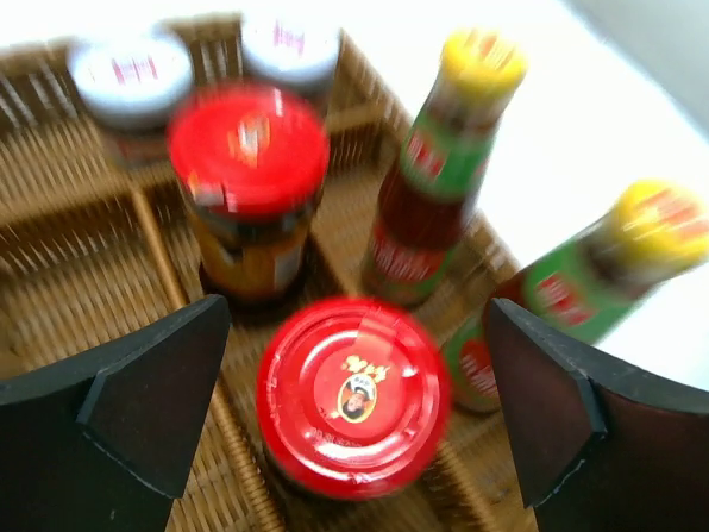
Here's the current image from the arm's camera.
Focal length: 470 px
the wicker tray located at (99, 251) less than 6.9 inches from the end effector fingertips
no
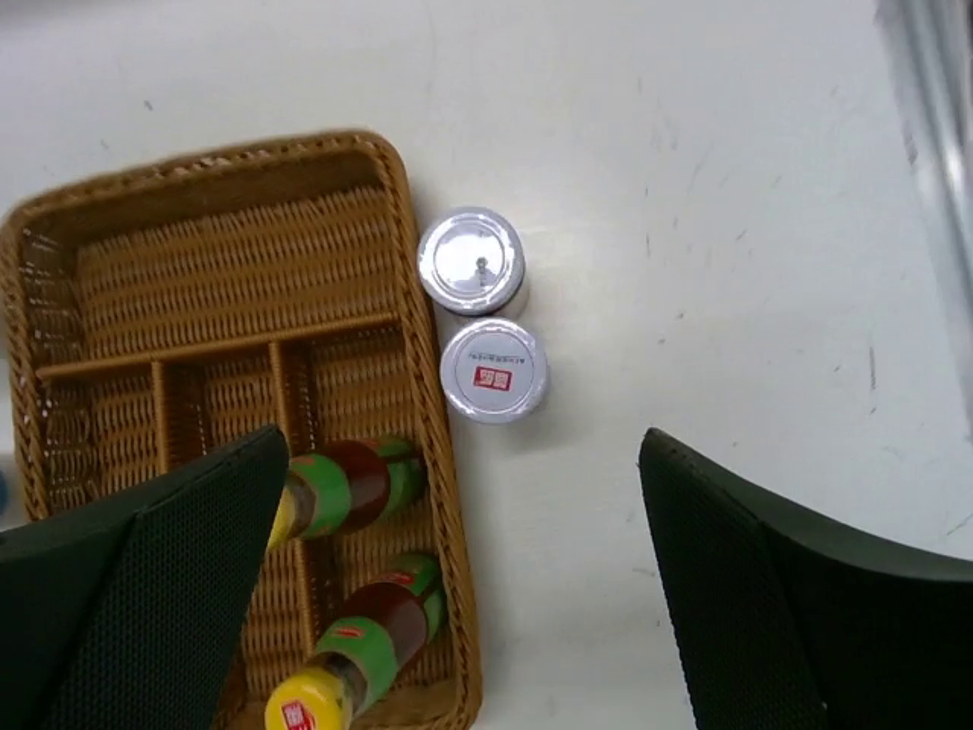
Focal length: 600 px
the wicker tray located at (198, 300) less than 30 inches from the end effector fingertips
yes
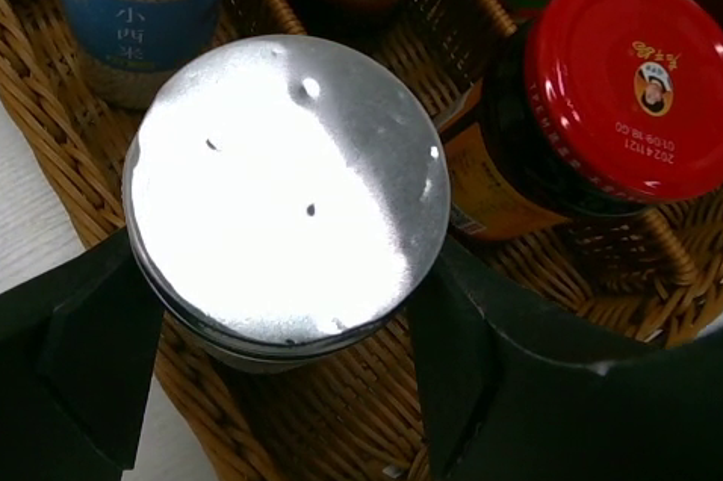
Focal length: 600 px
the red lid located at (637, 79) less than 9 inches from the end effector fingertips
yes
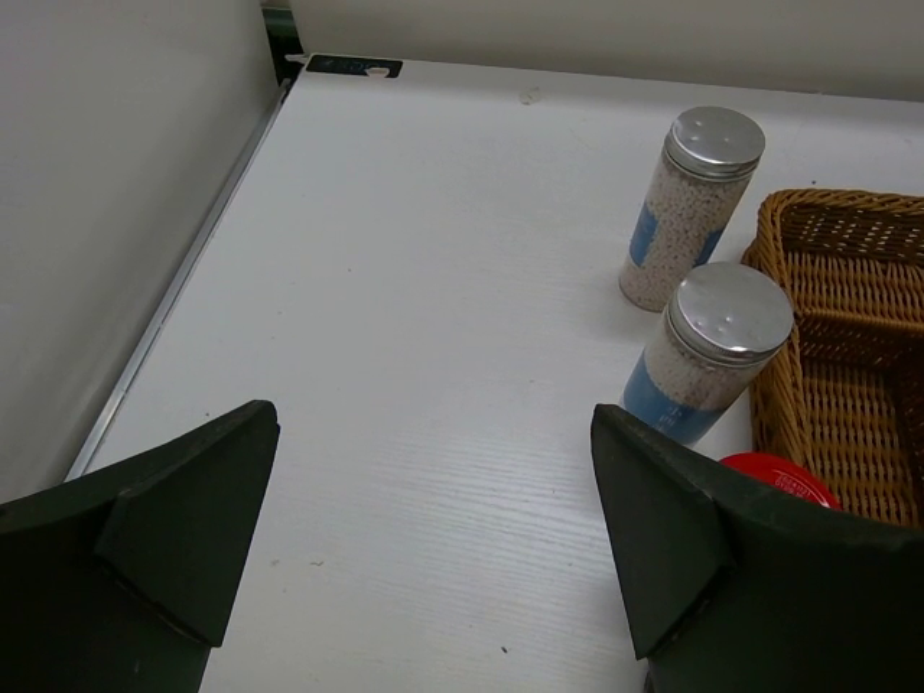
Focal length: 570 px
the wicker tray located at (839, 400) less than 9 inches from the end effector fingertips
no
